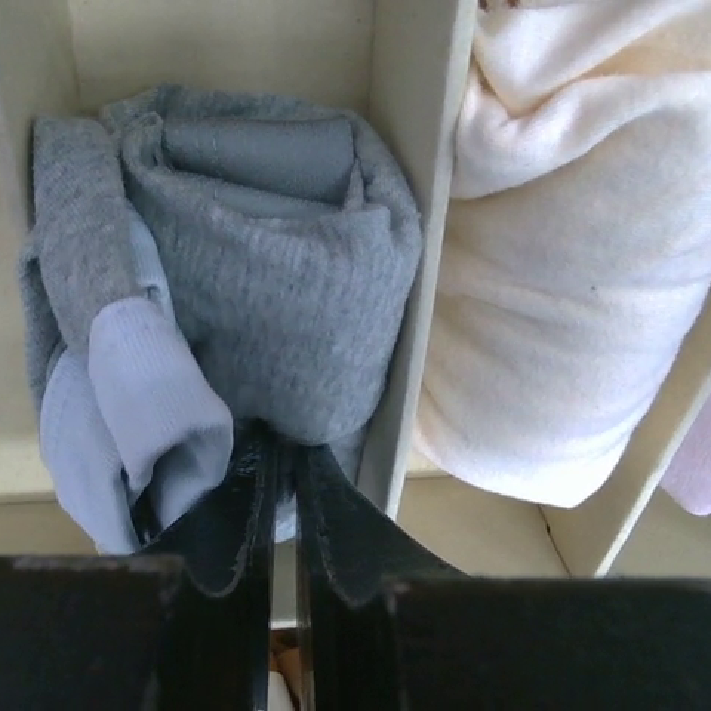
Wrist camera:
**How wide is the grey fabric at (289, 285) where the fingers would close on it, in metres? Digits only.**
0.038

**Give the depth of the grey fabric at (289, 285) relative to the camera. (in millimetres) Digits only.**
92

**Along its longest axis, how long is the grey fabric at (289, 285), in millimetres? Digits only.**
67

